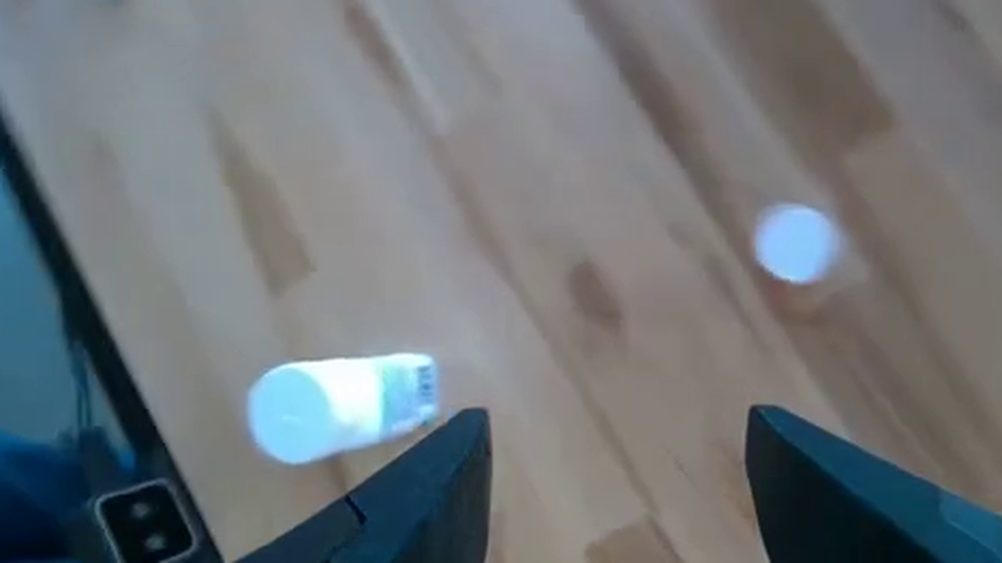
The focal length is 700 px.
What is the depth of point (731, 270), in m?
0.31
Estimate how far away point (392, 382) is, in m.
0.30
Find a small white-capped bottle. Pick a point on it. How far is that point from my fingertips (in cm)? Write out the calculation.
Where the fingertips would meet: at (629, 436), depth ~ 10.9 cm
Small white-capped bottle: at (795, 245), depth ~ 30.0 cm
Ahead = object depth - fingertip depth = 30.0 - 10.9 = 19.1 cm
Right of the fingertips ~ 9.0 cm
Down from the fingertips ~ -5.0 cm
Total distance = sqrt(ahead**2 + right**2 + down**2) = sqrt(19.1**2 + 9.0**2 + (-5.0)**2) = 21.7 cm
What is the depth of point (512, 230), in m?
0.33
